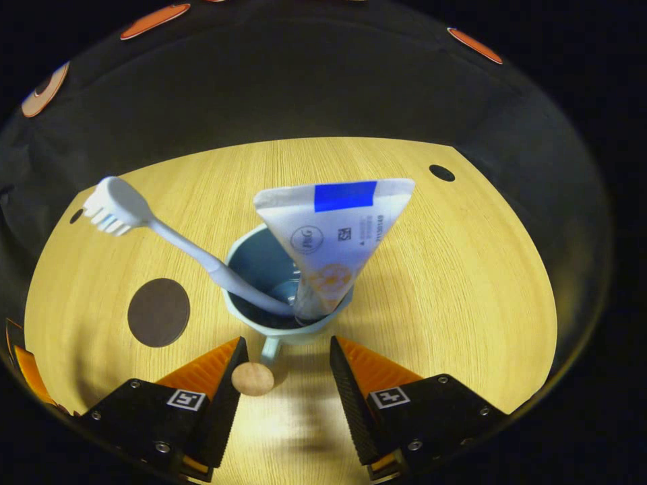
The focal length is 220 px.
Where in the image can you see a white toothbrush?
(155,229)

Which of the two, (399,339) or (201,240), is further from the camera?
(201,240)

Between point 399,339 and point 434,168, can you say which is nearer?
point 399,339

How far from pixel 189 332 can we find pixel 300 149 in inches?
14.70

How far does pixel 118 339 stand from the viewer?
0.466 feet

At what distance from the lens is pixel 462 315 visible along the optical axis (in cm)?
20.5

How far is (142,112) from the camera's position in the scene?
0.672 feet

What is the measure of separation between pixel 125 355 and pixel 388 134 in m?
0.601

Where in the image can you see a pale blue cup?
(283, 331)

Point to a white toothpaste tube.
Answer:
[333, 229]

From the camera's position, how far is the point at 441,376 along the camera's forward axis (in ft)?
0.238

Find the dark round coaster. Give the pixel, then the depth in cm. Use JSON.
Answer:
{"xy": [158, 312], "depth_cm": 17.5}

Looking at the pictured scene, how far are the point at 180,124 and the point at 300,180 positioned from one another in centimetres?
25.5

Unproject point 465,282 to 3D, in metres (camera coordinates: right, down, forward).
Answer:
(0.186, 0.055, 0.230)

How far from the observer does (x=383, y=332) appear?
0.630 feet

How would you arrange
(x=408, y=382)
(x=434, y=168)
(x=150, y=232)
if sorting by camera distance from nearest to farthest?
(x=408, y=382) → (x=150, y=232) → (x=434, y=168)

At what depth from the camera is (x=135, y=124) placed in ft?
0.716

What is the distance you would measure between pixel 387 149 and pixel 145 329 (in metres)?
0.516

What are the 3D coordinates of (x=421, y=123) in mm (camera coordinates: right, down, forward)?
(220, -278, 354)

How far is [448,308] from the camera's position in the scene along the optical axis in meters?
0.209

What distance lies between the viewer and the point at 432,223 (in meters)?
0.280

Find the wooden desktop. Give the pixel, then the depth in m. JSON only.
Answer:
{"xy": [457, 289], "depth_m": 0.223}
